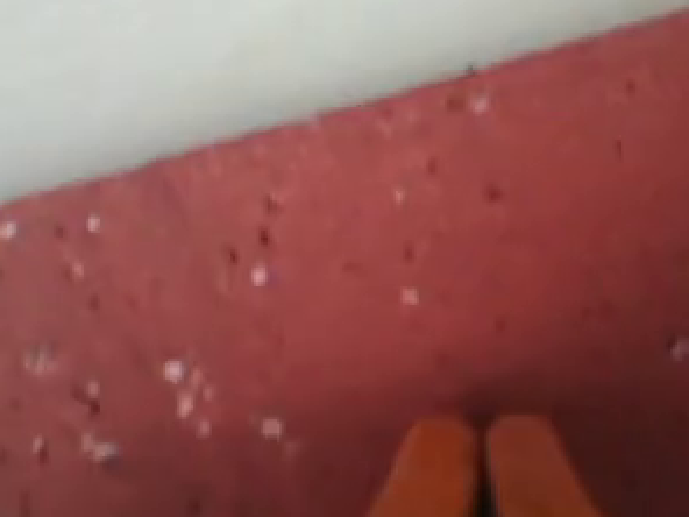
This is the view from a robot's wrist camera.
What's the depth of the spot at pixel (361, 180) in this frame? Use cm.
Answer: It's roughly 12.4 centimeters from the lens.
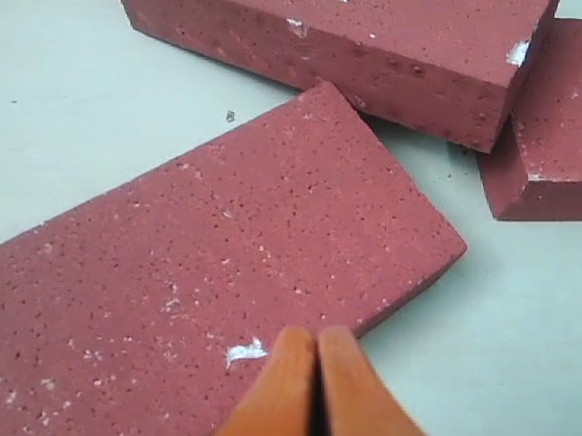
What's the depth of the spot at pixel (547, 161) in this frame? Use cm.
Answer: It's roughly 32.2 centimeters from the lens.
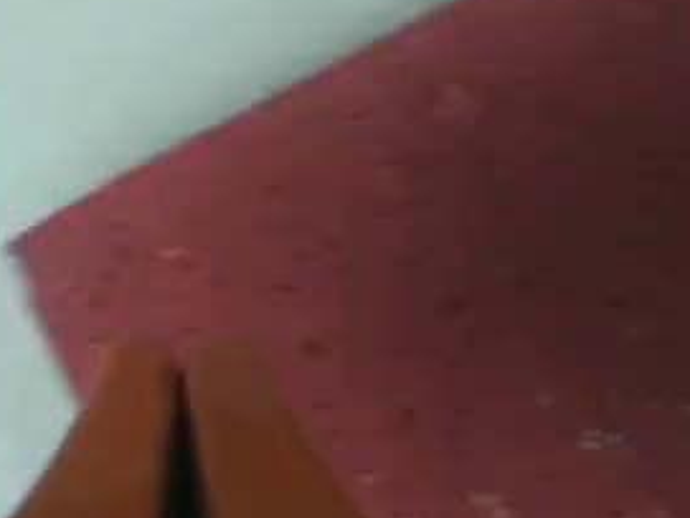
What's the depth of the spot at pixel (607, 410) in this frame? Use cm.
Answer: It's roughly 21.3 centimeters from the lens.
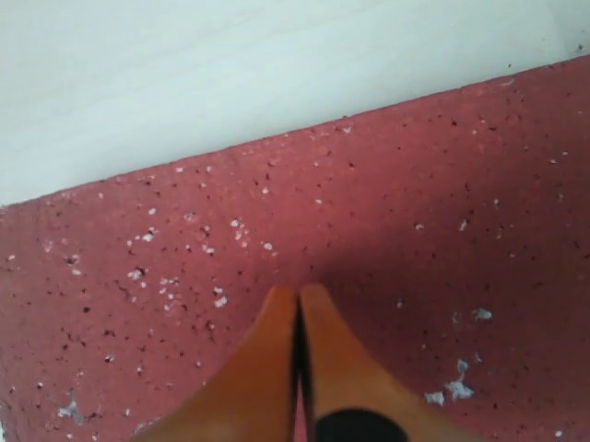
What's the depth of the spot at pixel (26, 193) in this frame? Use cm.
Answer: It's roughly 20.4 centimeters from the lens.
